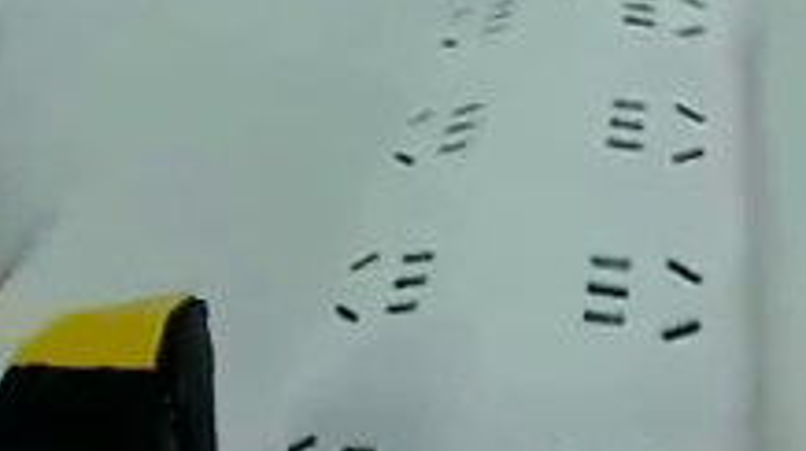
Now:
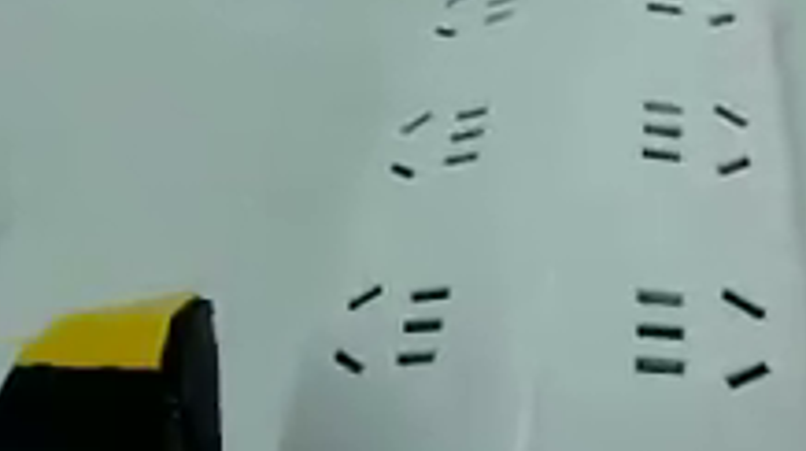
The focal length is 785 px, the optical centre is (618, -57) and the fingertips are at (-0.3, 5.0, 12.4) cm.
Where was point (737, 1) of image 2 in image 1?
[707, 15]
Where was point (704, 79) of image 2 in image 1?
[669, 82]
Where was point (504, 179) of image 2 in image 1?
[488, 163]
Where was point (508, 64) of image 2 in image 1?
[500, 69]
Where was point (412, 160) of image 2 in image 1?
[412, 149]
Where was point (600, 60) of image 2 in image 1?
[579, 65]
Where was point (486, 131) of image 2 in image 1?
[476, 124]
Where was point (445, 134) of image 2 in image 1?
[441, 127]
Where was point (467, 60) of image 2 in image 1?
[465, 66]
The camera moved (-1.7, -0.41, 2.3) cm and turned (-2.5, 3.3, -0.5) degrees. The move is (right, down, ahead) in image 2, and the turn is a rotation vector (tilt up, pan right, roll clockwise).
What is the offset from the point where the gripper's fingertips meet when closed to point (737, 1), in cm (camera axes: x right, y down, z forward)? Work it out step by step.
In image 1: (707, 15)
Lens distortion: small
Corrected for the turn = (707, 15) rotated by (2.5, -3.3, 0.5) degrees = (661, -19)
Shift in x = 661 - 737 = -76 px
Pixels from centre = 661 - 618 = 43 px
Depth = (focal length * move right - pixels from centre * move ahead) / shift = (785 * (-1.7) - 43 * 2.3) / (-76) = (-1334.5 - 98.9) / (-76) = -1433.4 / (-76) = 18.9 cm
Right of the camera = (x - centre x) * depth / focal length = (737 - 618) * 18.9 / 785 = 2.9 cm
Down from the camera = (y - centre y) * depth / focal length = (1 - (-57)) * 18.9 / 785 = 1.4 cm
From the fingertips = (right, down, depth) - fingertips = (2.9, 1.4, 18.9) - (-0.3, 5.0, 12.4) = (3.2, -3.6, 6.5) cm
Between the fingers? no
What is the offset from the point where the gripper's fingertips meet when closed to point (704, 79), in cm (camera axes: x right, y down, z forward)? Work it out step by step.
In image 1: (669, 82)
Lens distortion: small
Corrected for the turn = (669, 82) rotated by (2.5, -3.3, 0.5) degrees = (622, 47)
Shift in x = 622 - 704 = -82 px
Pixels from centre = 622 - 618 = 4 px
Depth = (focal length * move right - pixels from centre * move ahead) / shift = (785 * (-1.7) - 4 * 2.3) / (-82) = (-1334.5 - 9.2) / (-82) = -1343.7 / (-82) = 16.4 cm
Right of the camera = (x - centre x) * depth / focal length = (704 - 618) * 16.4 / 785 = 1.8 cm
Down from the camera = (y - centre y) * depth / focal length = (79 - (-57)) * 16.4 / 785 = 2.8 cm
From the fingertips = (right, down, depth) - fingertips = (1.8, 2.8, 16.4) - (-0.3, 5.0, 12.4) = (2.1, -2.2, 4.0) cm
Between the fingers? no
